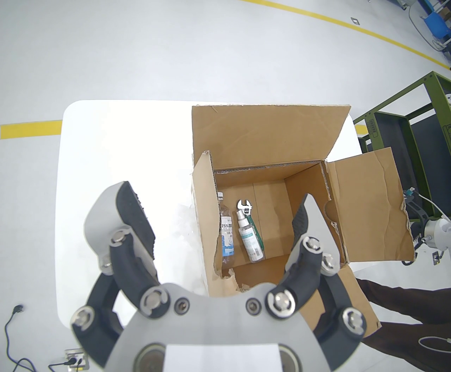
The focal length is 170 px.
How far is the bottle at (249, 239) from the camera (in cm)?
44.7
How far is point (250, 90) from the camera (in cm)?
136.5
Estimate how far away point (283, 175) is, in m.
0.463
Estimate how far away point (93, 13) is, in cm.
119.8
